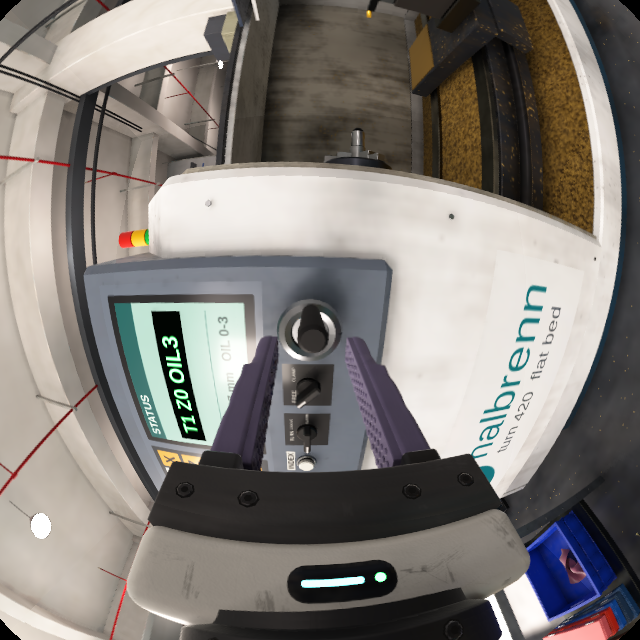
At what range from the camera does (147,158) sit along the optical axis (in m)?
3.840

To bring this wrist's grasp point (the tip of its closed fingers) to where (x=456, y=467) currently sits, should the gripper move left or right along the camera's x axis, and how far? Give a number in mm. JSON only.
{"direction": "right", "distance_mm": 40}

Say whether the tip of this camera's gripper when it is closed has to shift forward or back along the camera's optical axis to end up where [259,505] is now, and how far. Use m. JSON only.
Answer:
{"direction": "back", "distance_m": 0.122}

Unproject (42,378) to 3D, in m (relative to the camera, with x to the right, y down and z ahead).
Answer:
(-3.653, 0.770, 2.023)

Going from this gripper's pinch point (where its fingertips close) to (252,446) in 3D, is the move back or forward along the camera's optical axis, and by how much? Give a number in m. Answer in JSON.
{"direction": "back", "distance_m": 0.092}

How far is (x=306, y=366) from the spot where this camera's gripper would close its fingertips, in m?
0.138

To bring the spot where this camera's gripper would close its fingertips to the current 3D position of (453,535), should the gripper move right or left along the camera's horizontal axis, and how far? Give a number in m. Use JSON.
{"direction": "right", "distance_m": 0.032}

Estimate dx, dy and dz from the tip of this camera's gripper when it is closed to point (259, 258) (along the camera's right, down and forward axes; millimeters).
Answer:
(-58, -82, 98)

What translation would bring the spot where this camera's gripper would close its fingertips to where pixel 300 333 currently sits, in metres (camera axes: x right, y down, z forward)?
(-0.008, -0.009, 0.011)

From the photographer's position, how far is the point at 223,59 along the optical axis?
1.467 m

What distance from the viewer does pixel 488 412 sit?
0.381 metres

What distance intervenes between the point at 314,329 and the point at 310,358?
8.5 cm

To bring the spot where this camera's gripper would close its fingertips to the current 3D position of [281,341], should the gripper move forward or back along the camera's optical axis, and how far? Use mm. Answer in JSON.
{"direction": "forward", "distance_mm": 82}

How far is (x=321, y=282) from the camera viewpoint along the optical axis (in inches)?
10.61

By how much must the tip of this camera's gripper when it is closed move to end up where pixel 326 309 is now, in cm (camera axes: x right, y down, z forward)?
(1.1, -2.8, 7.4)

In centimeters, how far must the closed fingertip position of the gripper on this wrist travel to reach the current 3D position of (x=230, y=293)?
14.1

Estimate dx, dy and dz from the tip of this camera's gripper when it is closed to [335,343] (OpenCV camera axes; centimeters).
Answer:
(2.0, 0.4, 8.5)

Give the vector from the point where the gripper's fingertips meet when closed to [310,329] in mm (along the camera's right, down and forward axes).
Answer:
(-1, -12, 9)
